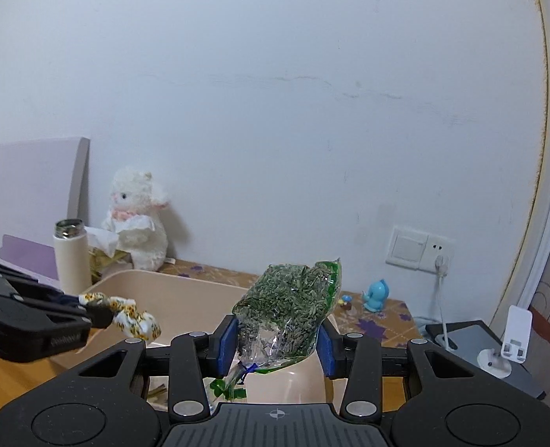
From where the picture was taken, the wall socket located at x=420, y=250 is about 618 mm away.
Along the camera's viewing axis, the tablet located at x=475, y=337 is 553 mm out.
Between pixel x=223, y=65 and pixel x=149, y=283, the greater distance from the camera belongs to pixel x=223, y=65.
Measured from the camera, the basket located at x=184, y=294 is 370 mm away.
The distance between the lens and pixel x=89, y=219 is 703 mm.
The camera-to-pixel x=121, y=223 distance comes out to 552 mm.
